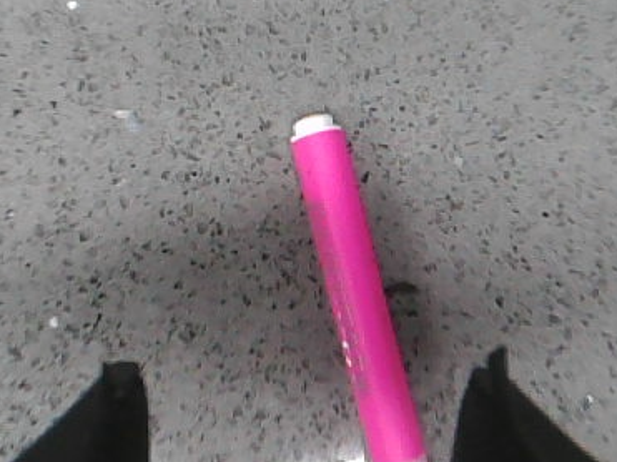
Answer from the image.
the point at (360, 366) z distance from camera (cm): 23
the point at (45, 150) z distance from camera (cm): 24
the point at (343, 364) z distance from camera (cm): 24
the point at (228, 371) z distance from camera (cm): 24
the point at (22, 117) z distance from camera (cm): 24
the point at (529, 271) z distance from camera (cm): 25
